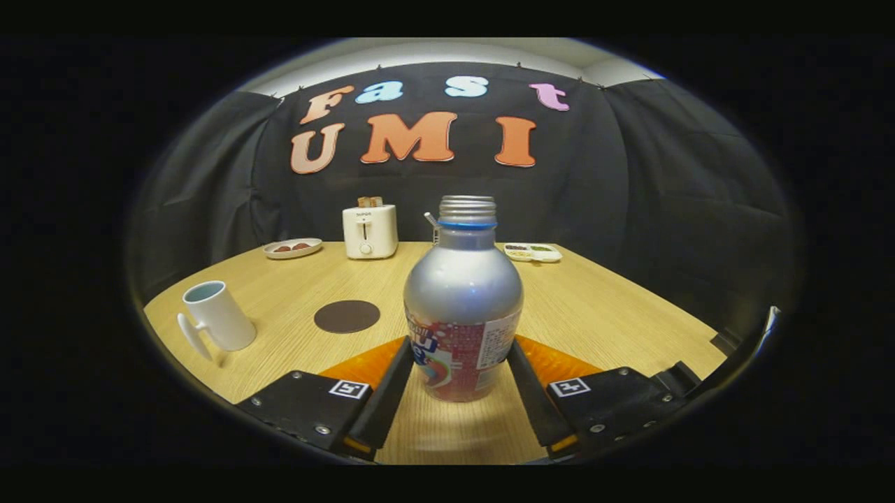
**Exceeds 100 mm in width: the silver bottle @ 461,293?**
Nope

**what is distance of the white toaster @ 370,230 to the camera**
~52.8 cm

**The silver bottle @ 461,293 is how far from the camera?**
~10.2 cm

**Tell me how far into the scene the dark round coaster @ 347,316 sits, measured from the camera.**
~28.3 cm

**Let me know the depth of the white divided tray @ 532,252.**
~58.0 cm

